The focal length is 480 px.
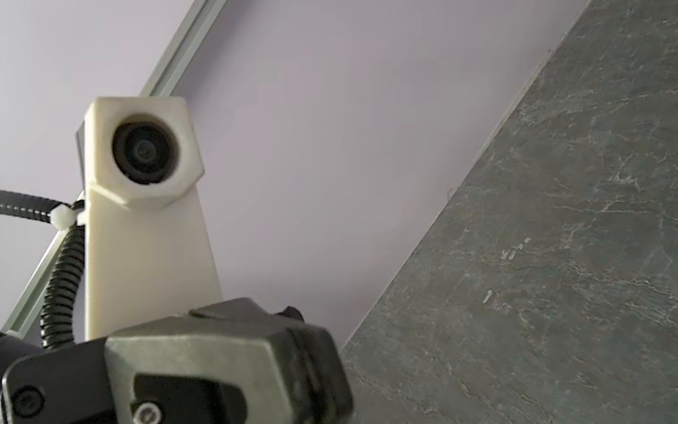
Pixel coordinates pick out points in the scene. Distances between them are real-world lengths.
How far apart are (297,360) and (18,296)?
2.206ft

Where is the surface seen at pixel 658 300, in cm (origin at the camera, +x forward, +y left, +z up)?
(38.2, -24.3, -6.5)

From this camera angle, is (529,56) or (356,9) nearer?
(356,9)

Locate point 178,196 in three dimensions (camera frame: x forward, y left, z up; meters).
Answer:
(0.157, 0.054, 0.005)

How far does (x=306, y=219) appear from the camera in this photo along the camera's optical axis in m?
0.677

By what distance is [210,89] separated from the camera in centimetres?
60.4

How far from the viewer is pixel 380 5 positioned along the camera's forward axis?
2.088 ft

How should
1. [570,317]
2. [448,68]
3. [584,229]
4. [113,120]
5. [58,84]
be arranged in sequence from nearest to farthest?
[113,120]
[570,317]
[584,229]
[58,84]
[448,68]

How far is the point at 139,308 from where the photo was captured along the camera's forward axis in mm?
159

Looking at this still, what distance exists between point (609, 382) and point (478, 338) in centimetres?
14.0

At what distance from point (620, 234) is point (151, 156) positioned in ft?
1.374

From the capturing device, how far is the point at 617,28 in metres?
0.584

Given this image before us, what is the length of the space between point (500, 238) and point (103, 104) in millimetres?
480

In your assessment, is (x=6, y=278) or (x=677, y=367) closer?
(x=677, y=367)

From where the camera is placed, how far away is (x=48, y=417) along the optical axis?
0.394 feet

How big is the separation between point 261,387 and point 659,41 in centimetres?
58.4

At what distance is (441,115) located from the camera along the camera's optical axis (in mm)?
694

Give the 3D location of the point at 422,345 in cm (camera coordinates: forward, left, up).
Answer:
(55.9, -9.6, -14.7)

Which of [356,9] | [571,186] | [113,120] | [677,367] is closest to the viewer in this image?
[113,120]

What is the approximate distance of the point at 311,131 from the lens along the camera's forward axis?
25.57 inches

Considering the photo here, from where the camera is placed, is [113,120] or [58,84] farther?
[58,84]

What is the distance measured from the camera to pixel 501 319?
491 millimetres

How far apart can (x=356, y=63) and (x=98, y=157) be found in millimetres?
534
